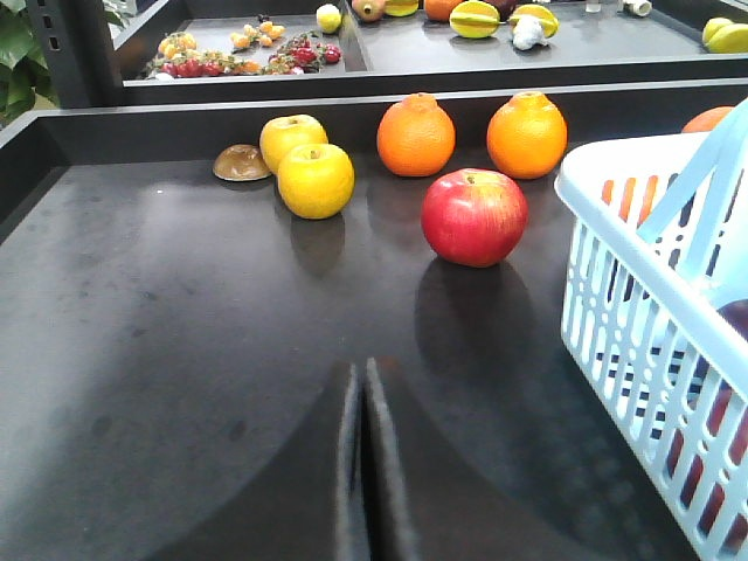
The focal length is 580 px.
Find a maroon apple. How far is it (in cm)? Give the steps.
Pixel: (473, 210)
Edge pixels: (422, 206), (525, 227)
Apparent size = √((525 − 422)² + (227 − 206)²) = 105 px
True size ≈ 9.1 cm
Distance from the camera = focal length × true size ÷ apparent size = 580 × 9.1 ÷ 105 = 50.3 cm
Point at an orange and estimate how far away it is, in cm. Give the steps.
Pixel: (526, 137)
Edge pixels: (499, 109), (554, 165)
Apparent size = √((554 − 499)² + (165 − 109)²) = 78 px
True size ≈ 8.9 cm
Distance from the camera = focal length × true size ÷ apparent size = 580 × 8.9 ÷ 78 = 66.2 cm
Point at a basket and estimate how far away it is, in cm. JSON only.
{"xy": [611, 184], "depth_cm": 39.7}
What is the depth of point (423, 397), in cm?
43.2
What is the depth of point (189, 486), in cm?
35.5
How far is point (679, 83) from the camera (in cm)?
76.7
